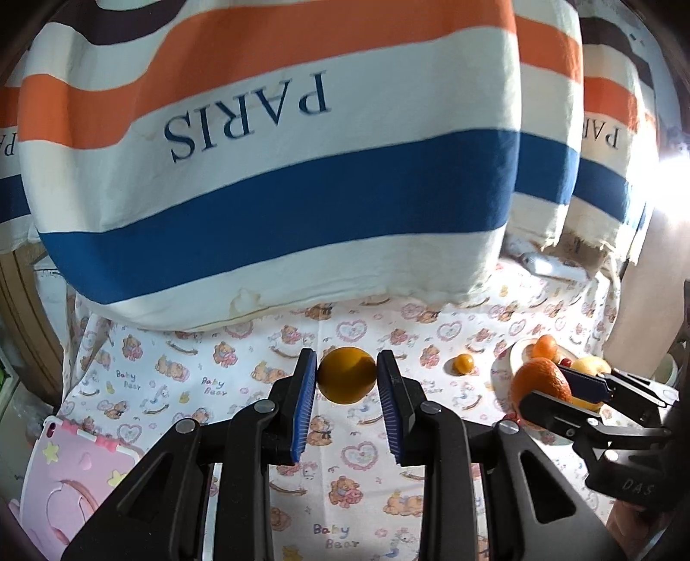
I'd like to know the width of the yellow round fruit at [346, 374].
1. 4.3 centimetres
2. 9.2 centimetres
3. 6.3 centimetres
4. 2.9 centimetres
4.

